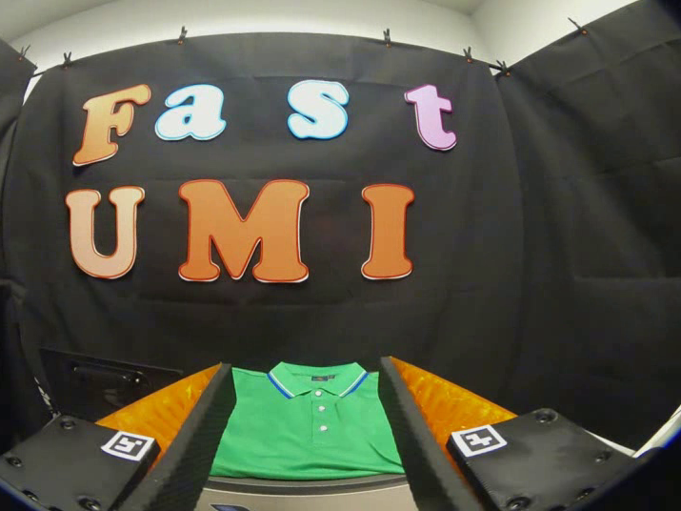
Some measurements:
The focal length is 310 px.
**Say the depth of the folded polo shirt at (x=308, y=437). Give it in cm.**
31.8 cm

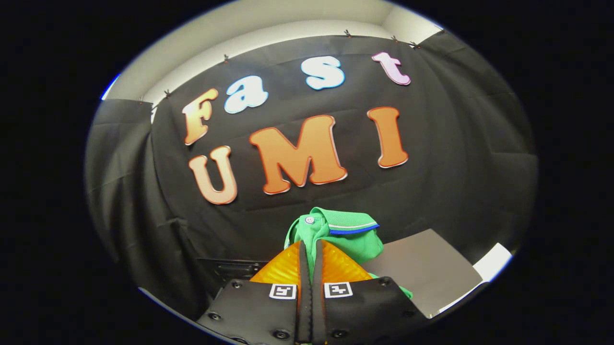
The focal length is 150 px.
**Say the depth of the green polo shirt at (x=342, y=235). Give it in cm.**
13.6 cm

